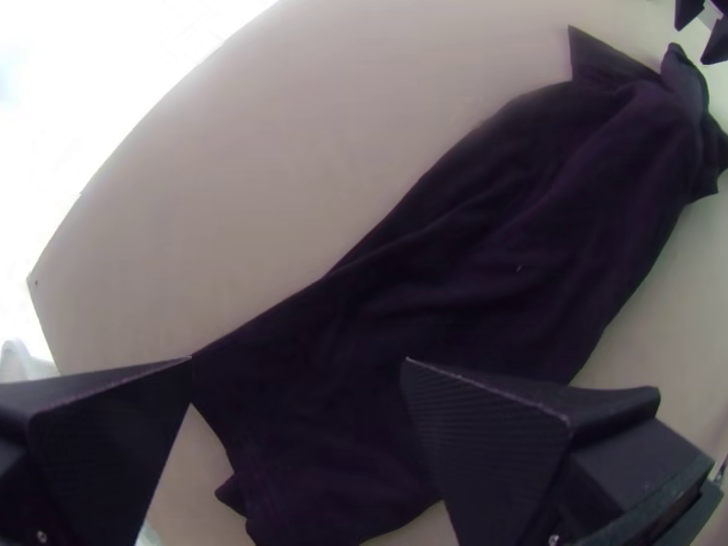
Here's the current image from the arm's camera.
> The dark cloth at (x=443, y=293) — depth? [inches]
About 9.2 in
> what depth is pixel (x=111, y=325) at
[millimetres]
About 269 mm
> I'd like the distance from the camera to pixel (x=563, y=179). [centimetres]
About 23.8 cm
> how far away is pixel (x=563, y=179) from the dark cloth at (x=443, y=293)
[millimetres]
About 138 mm
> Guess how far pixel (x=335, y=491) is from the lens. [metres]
About 0.216 m
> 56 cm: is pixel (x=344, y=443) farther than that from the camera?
No
